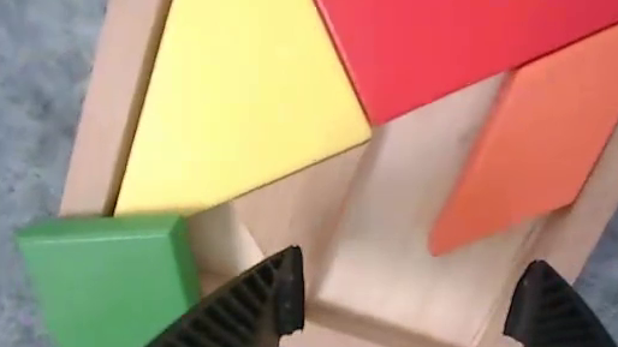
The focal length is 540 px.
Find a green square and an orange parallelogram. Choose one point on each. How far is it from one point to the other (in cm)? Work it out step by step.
Green square: pixel (108, 281), depth: about 12.0 cm
Orange parallelogram: pixel (540, 138), depth: about 12.2 cm
Difference across the image: about 10.1 cm
Depth difference = 12.2 - 12.0 = 0.2 cm
Total distance = sqrt(difference across the image^2 + depth difference^2) = sqrt(10.1^2 + 0.2^2) = 10.1 cm
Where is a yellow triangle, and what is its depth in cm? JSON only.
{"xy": [241, 72], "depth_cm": 11.7}
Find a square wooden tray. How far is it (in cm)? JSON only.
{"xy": [105, 121], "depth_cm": 12.0}
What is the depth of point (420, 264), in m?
0.139
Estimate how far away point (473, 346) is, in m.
0.146
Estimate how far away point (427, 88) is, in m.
0.118
